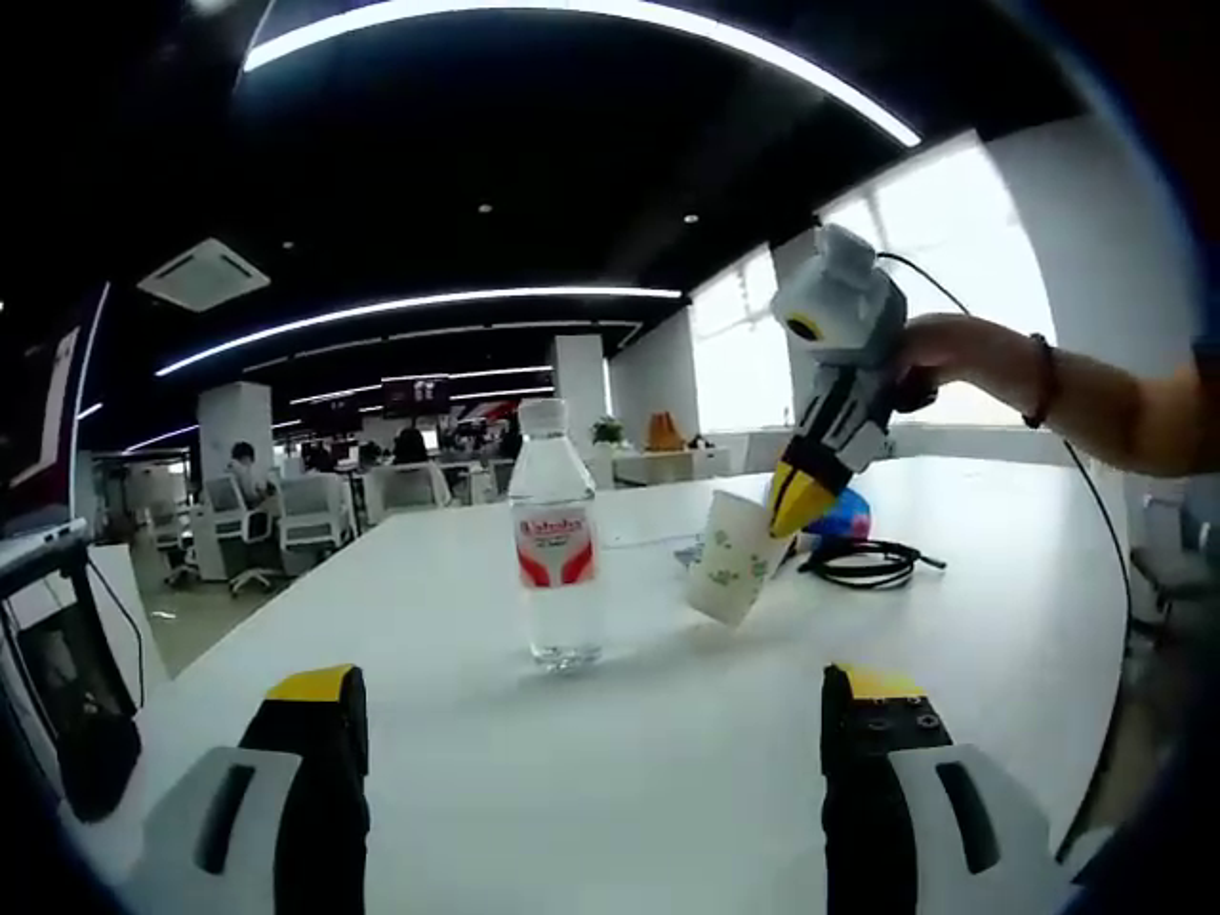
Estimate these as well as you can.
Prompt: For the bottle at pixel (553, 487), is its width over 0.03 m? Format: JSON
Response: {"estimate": true}

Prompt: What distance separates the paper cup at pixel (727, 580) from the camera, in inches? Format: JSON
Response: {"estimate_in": 10.9}

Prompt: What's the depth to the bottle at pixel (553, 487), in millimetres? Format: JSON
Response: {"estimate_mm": 238}

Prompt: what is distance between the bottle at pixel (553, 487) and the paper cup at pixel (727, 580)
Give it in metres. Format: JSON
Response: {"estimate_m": 0.142}

